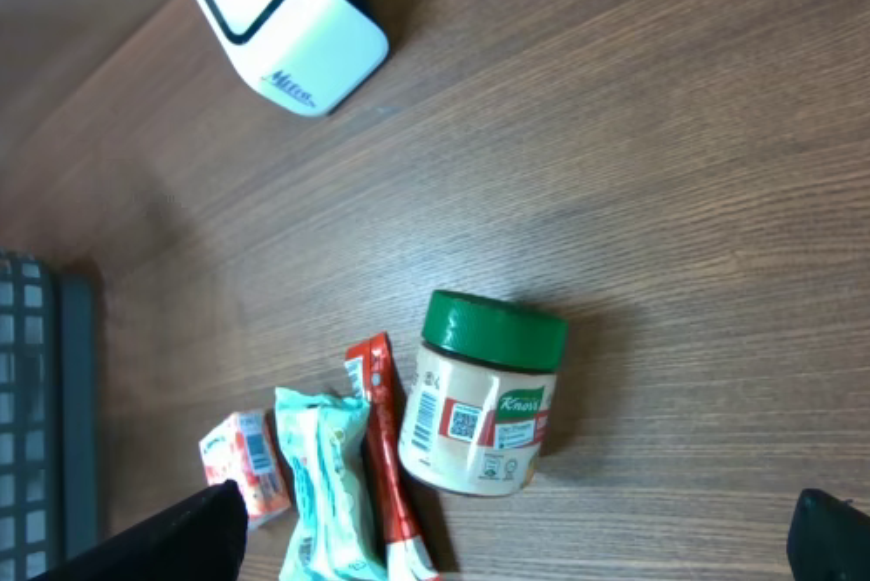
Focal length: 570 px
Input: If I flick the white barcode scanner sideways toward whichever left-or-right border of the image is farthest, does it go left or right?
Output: right
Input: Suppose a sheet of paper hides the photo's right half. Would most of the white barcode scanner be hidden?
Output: no
